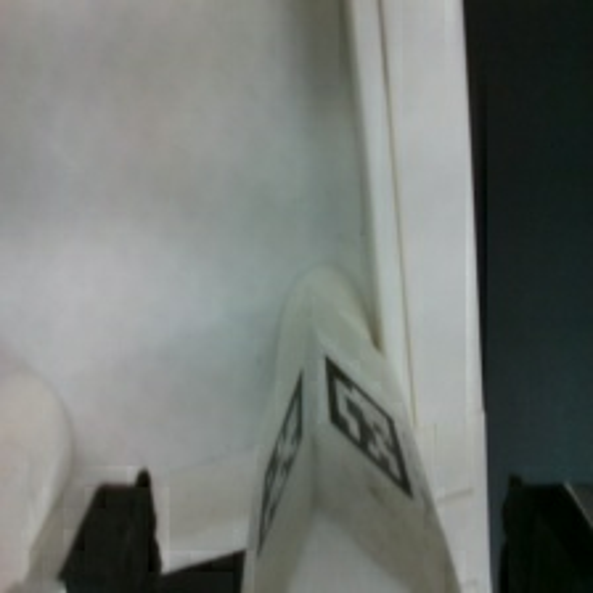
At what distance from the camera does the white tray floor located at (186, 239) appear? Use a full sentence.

Seen from the camera, the white tray floor located at (186, 239) lies at a depth of 14.8 centimeters.

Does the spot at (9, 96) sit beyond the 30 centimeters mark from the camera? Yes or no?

no

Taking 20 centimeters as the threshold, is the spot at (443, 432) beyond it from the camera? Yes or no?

no

